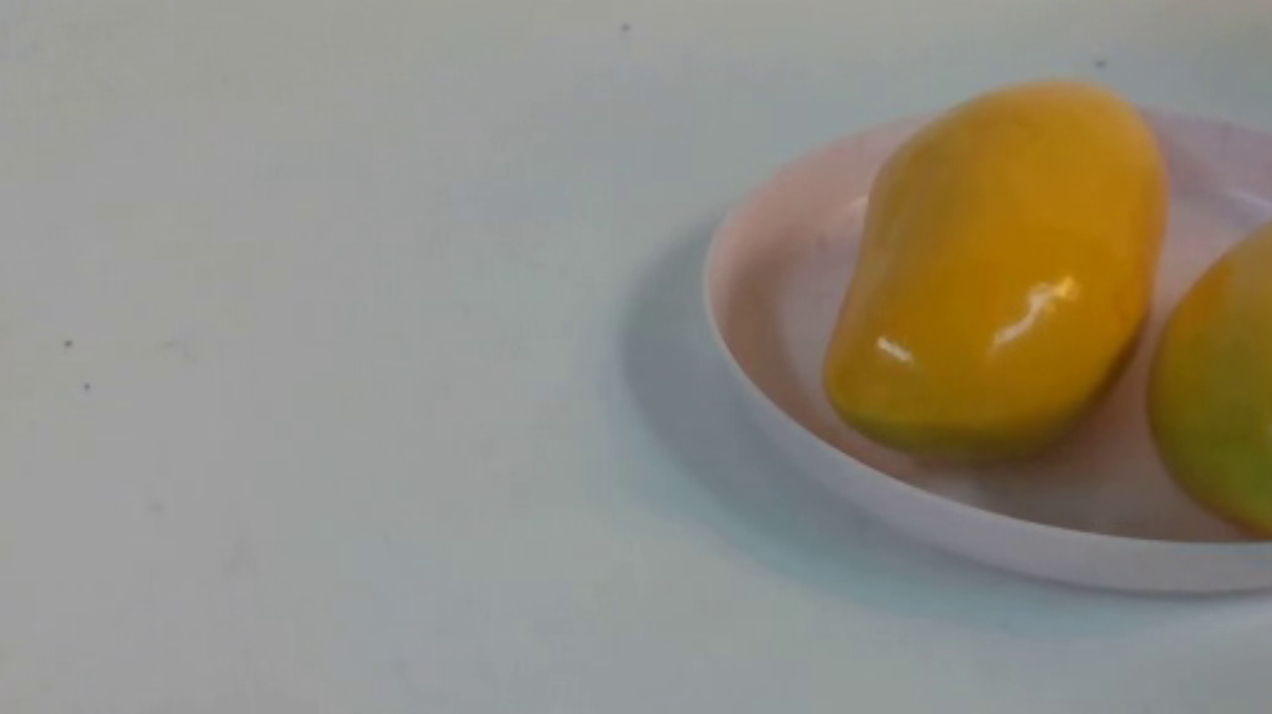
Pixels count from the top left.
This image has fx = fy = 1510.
Operator: So if the yellow mango at 1001,289 were to go to where the pale pink plate at 1089,513 is, what's that move in the camera's left/right, up/down and forward/back? [centimeters]
Robot: right: 2.5; down: 4.3; forward: 2.4
Operator: The yellow mango wider than 4 centimeters? Yes or no?
Robot: yes
